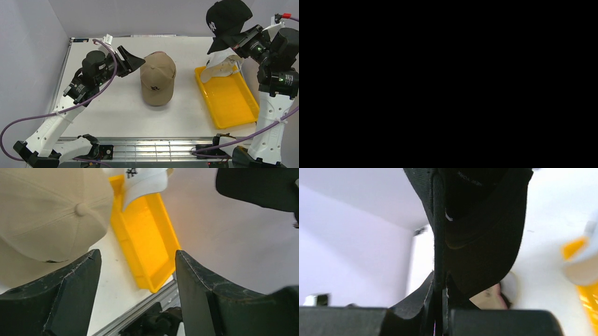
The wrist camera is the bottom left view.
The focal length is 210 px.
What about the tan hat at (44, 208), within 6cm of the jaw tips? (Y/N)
N
